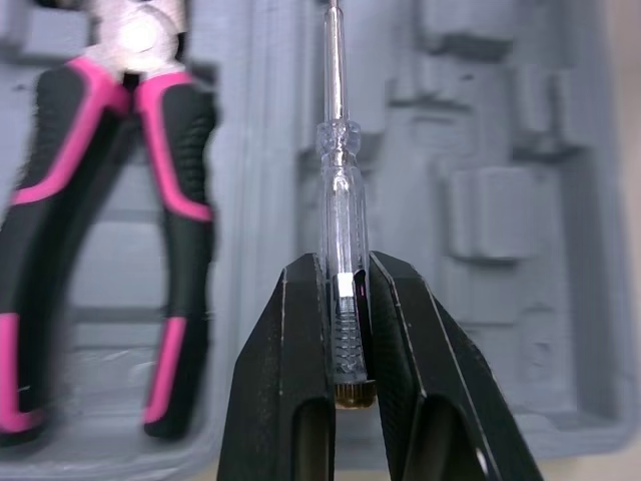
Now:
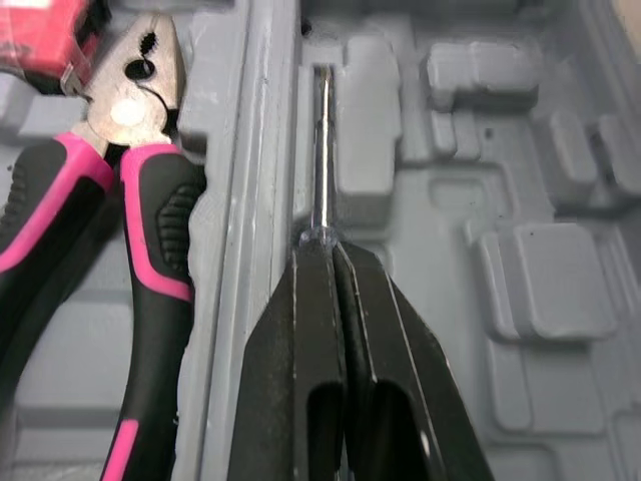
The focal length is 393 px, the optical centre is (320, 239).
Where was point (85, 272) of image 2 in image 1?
[110, 192]
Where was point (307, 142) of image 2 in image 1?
[311, 78]
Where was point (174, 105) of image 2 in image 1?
[183, 28]
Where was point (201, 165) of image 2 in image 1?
[214, 95]
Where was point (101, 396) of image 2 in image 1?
[140, 297]
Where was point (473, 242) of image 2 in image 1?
[444, 177]
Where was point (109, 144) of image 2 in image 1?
[125, 72]
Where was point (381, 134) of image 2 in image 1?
[377, 76]
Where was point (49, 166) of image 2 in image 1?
[70, 93]
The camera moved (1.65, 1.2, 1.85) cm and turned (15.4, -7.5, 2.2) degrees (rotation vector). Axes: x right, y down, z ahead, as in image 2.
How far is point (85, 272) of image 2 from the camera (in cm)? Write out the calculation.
Match in image 1: (110, 192)
Lens distortion: small
With the camera's turn undone = (110, 192) rotated by (-15.4, 7.5, -2.2) degrees = (172, 305)
Shift in x = 172 - 85 = 87 px
Pixels from centre = 172 - 320 = -148 px
Depth = (focal length * move right - pixels from centre * move ahead) / shift = (393 * 1.65 - (-148) * 1.85) / 87 = (648.45 - (-273.8)) / 87 = 922.25 / 87 = 10.6 cm
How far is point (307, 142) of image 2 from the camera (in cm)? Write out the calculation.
Match in image 1: (311, 78)
Lens distortion: small
With the camera's turn undone = (311, 78) rotated by (-15.4, 7.5, -2.2) degrees = (358, 191)
Shift in x = 358 - 307 = 51 px
Pixels from centre = 358 - 320 = 38 px
Depth = (focal length * move right - pixels from centre * move ahead) / shift = (393 * 1.65 - 38 * 1.85) / 51 = (648.45 - 70.3) / 51 = 578.15 / 51 = 11.3 cm
